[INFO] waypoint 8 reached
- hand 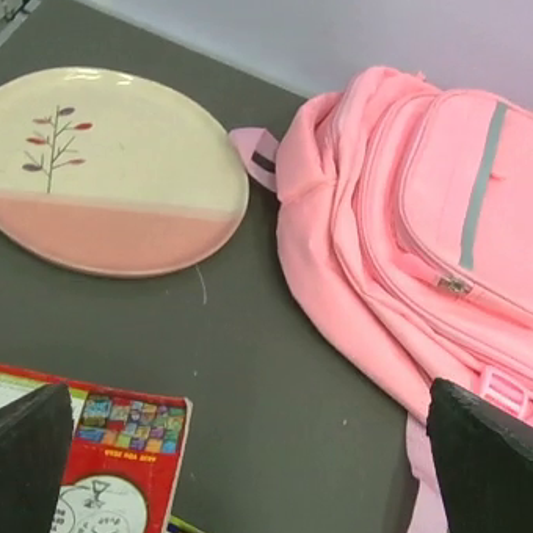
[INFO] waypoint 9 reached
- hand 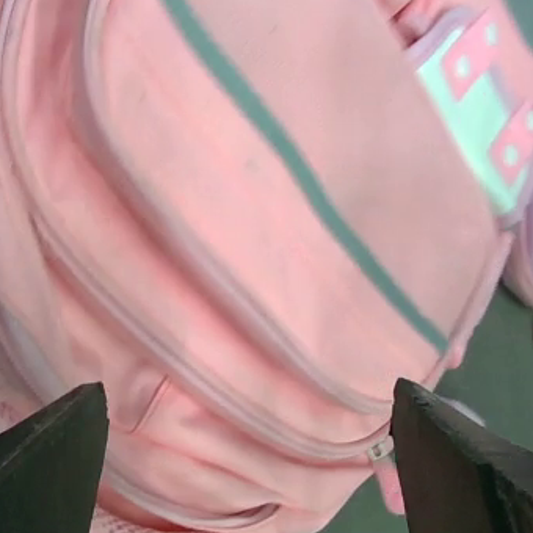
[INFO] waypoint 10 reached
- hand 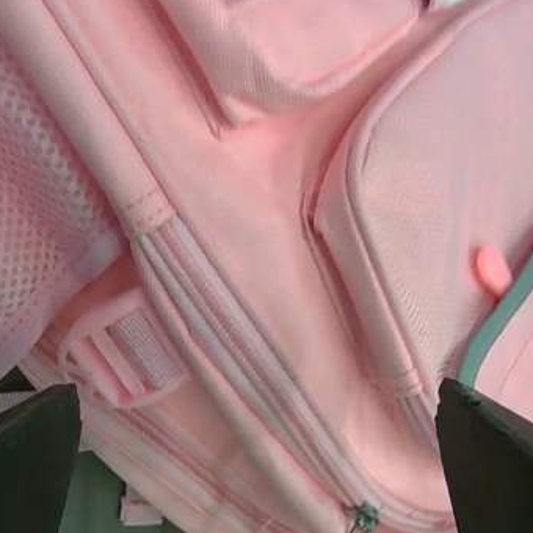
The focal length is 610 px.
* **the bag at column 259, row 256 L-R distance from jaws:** Right 0.3 centimetres
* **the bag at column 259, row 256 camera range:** 16.9 centimetres
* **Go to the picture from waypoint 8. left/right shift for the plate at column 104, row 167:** Left 10.7 centimetres
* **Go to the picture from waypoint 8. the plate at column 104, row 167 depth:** 45.4 centimetres
